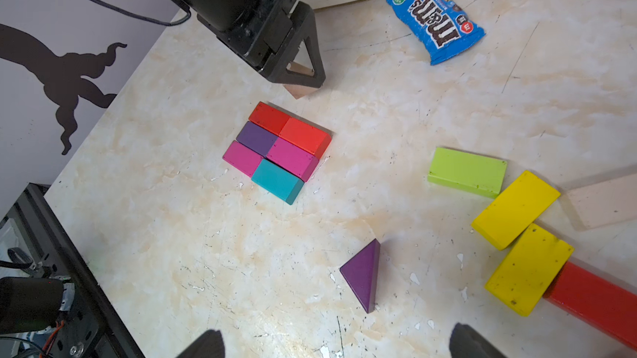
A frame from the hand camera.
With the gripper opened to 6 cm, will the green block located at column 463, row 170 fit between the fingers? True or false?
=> True.
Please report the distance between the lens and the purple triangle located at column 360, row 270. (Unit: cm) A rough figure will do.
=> 21
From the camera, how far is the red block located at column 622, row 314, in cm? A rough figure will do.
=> 16
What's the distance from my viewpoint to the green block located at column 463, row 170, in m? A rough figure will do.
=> 0.22
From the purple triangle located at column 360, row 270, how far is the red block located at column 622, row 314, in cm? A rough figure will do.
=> 18
